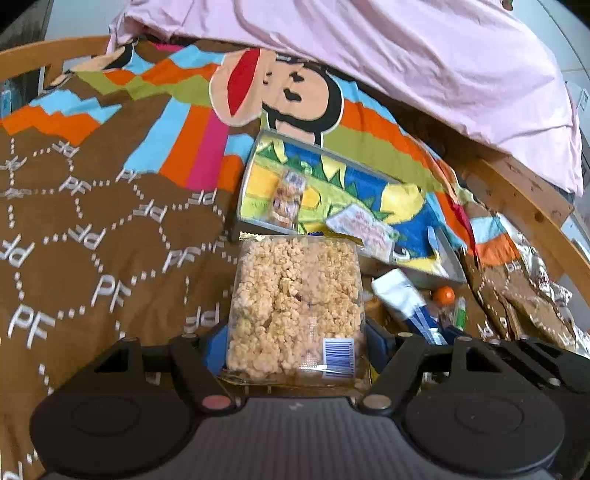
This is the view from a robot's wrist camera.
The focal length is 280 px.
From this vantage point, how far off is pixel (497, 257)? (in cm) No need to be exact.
45 centimetres
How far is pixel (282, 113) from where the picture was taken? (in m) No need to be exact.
0.48 metres
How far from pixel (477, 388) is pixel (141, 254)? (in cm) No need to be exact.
24 centimetres
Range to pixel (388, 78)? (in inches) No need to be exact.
22 inches
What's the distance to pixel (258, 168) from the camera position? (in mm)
403 millimetres
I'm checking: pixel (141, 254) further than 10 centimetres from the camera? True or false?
True
